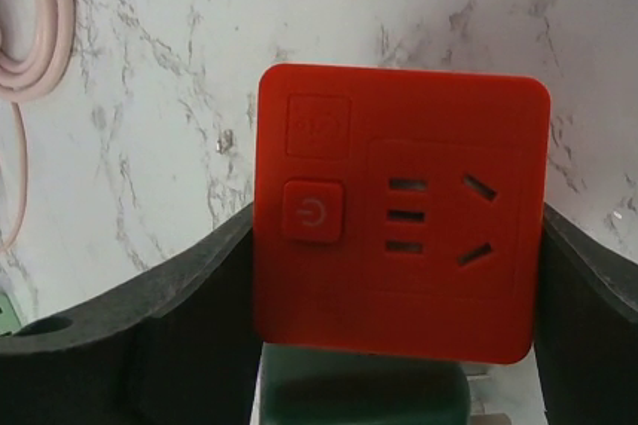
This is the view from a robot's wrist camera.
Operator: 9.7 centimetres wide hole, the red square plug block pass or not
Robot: yes
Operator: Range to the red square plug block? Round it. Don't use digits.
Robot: eleven centimetres
